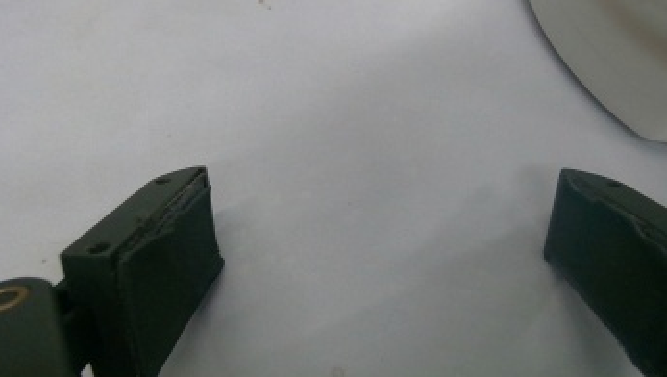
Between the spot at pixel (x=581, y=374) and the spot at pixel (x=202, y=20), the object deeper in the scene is the spot at pixel (x=202, y=20).
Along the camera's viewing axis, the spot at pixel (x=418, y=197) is 10.9 cm out.
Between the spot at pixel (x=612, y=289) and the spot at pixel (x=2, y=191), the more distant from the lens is the spot at pixel (x=2, y=191).
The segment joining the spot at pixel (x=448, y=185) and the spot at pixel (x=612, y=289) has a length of 4.8 cm.
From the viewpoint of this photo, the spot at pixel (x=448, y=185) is 11.0 cm away.
